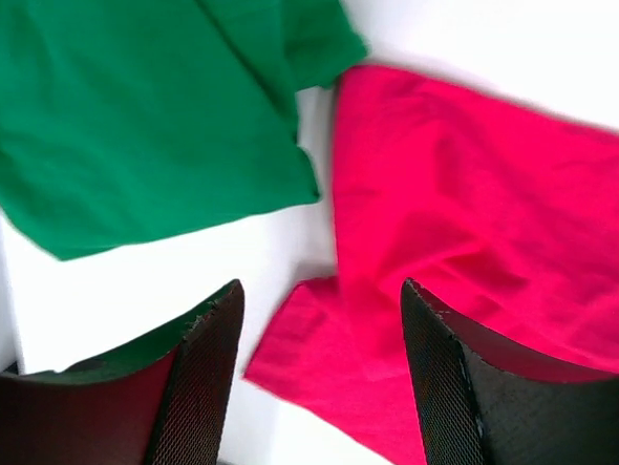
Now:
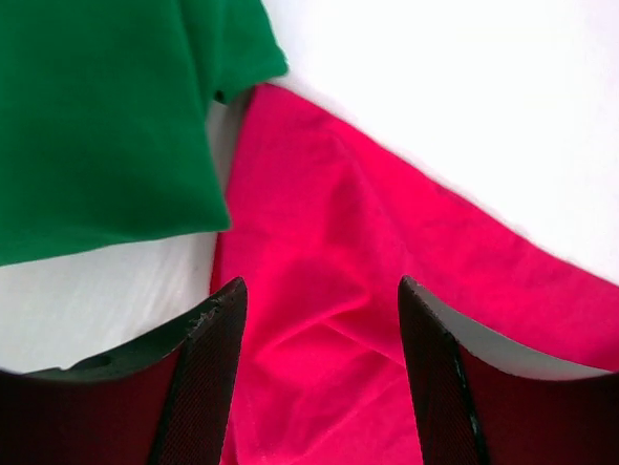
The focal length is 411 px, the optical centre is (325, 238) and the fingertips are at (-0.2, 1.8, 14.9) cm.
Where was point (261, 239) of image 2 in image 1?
[370, 196]
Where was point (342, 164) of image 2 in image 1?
[439, 122]
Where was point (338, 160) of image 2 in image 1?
[435, 119]
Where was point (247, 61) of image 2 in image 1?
[325, 58]
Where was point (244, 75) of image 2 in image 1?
[325, 72]
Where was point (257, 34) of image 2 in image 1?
[331, 31]
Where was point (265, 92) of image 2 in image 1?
[355, 74]
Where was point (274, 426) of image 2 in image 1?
[392, 341]
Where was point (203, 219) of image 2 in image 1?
[294, 198]
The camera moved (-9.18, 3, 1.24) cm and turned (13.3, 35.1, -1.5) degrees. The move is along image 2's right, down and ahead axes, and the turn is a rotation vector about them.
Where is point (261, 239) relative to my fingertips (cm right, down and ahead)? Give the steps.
In image 1: (370, 196)
Lens distortion: small
Corrected for the turn = (370, 196) rotated by (-13.3, -35.1, 1.5) degrees = (97, 294)
Shift in x = 97 − 261 = -164 px
Pixels from centre = 97 − 325 = -228 px
Depth = (focal length × move right − pixels from centre × move ahead) ÷ shift = (411 × (-9.18) − (-228) × 1.24) ÷ (-164) = (-3772.98 − (-282.72)) ÷ (-164) = -3490.26 ÷ (-164) = 21.3 cm
Right of the camera = (x − centre x) × depth ÷ focal length = (261 − 325) × 21.3 ÷ 411 = -3.3 cm
Down from the camera = (y − centre y) × depth ÷ focal length = (239 − 238) × 21.3 ÷ 411 = 0.1 cm
From the fingertips = (right, down, depth) − fingertips = (-3.3, 0.1, 21.3) − (-0.2, 1.8, 14.9) = (-3.1, -1.7, 6.4) cm
Between the fingers? no
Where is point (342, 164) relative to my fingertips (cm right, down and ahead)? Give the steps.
In image 1: (439, 122)
Lens distortion: small
Corrected for the turn = (439, 122) rotated by (-13.3, -35.1, 1.5) degrees = (180, 221)
Shift in x = 180 − 342 = -162 px
Pixels from centre = 180 − 325 = -145 px
Depth = (focal length × move right − pixels from centre × move ahead) ÷ shift = (411 × (-9.18) − (-145) × 1.24) ÷ (-162) = (-3772.98 − (-179.8)) ÷ (-162) = -3593.18 ÷ (-162) = 22.2 cm
Right of the camera = (x − centre x) × depth ÷ focal length = (342 − 325) × 22.2 ÷ 411 = 0.9 cm
Down from the camera = (y − centre y) × depth ÷ focal length = (164 − 238) × 22.2 ÷ 411 = -4.0 cm
From the fingertips = (right, down, depth) − fingertips = (0.9, -4.0, 22.2) − (-0.2, 1.8, 14.9) = (1.1, -5.8, 7.3) cm
Between the fingers? no
